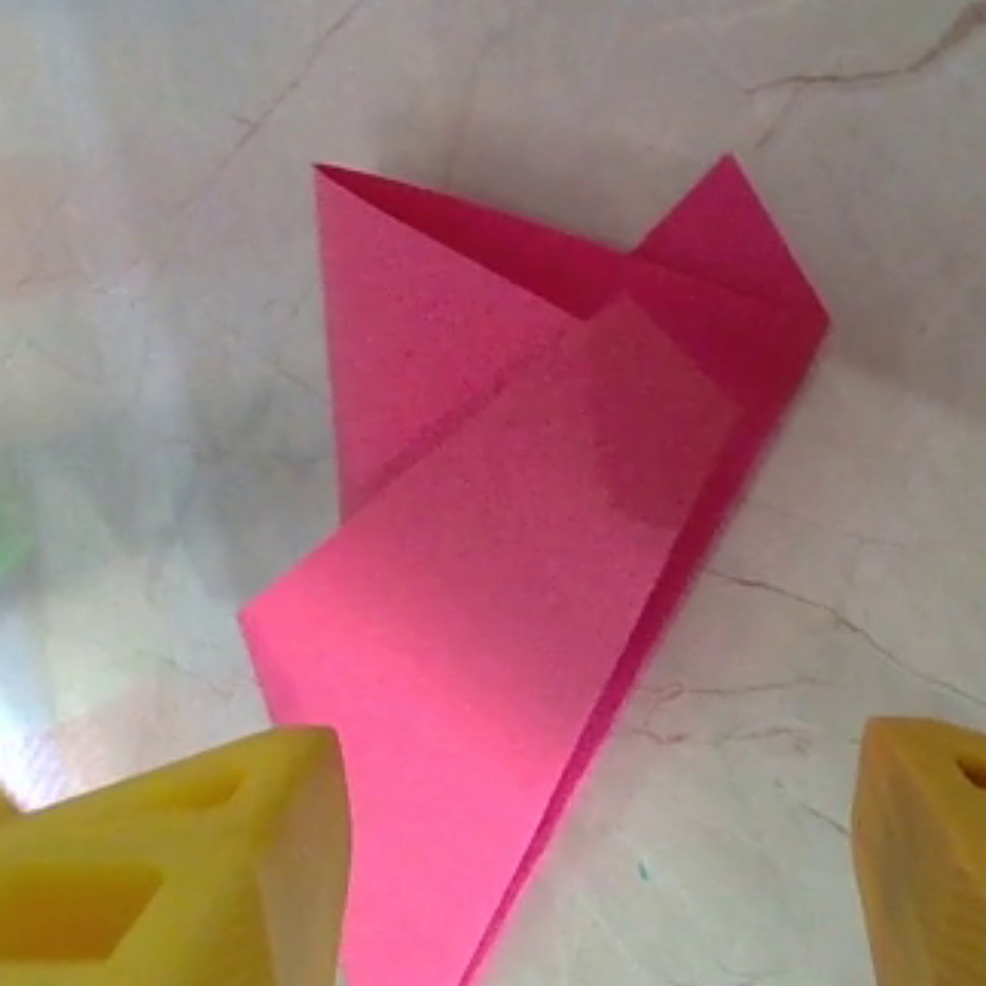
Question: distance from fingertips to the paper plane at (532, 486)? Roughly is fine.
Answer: About 0.05 meters.

